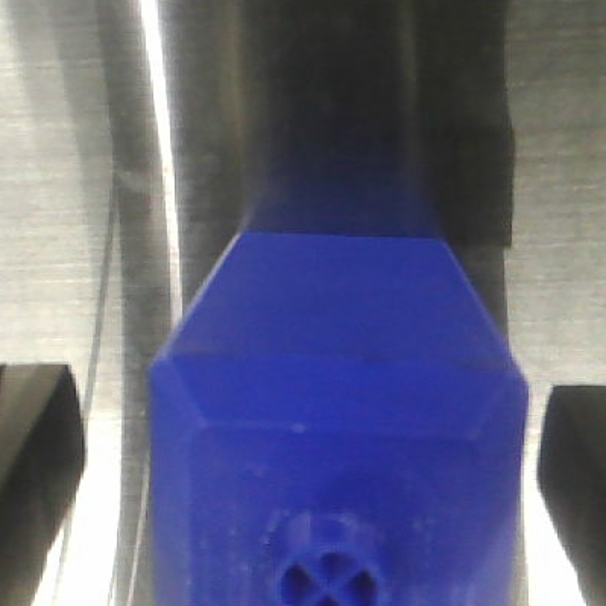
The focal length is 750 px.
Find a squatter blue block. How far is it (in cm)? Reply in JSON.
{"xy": [339, 389], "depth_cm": 8.9}
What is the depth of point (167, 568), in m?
0.093
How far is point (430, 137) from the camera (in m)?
0.147
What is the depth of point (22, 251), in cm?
15.9
